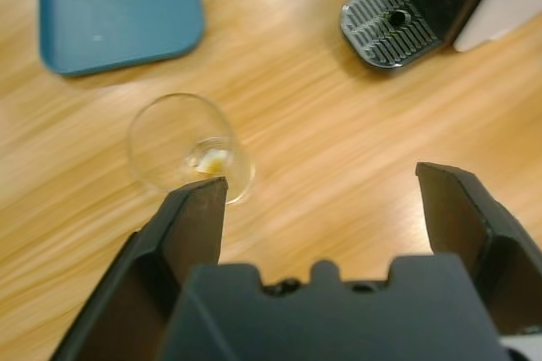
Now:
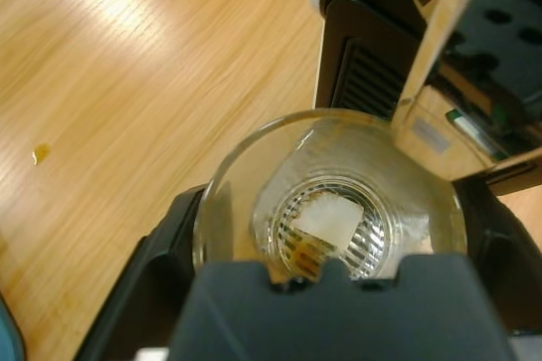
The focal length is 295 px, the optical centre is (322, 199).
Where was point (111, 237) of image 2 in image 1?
[267, 1]
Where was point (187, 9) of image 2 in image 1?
out of view
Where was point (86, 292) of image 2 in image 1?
[244, 22]
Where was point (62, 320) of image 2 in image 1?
[228, 30]
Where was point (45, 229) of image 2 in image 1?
out of view
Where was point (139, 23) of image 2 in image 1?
out of view
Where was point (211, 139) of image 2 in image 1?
out of view
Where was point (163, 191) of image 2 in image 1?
out of view
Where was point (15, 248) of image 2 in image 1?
out of view
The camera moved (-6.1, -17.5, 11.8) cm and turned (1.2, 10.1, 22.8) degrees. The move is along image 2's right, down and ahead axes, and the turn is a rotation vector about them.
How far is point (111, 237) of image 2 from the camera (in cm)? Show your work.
Same point in image 1: (267, 1)
Lens distortion: small
Without the rotation = (267, 1) rotated by (-1.2, -10.1, -22.8) degrees = (136, 45)
Disparity in y = 45 − 237 = -192 px
Pixels from centre = 45 − 199 = -154 px
Depth = (focal length × move down − pixels from centre × move ahead) / disparity = (295 × (-17.5) − (-154) × 11.8) / (-192) = (-5162.5 − (-1817.2)) / (-192) = -3345.3 / (-192) = 17.4 cm
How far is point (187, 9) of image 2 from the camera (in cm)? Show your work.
Same point in image 1: out of view, so can't triangulate
Depth by eye ≈ 20.8 cm
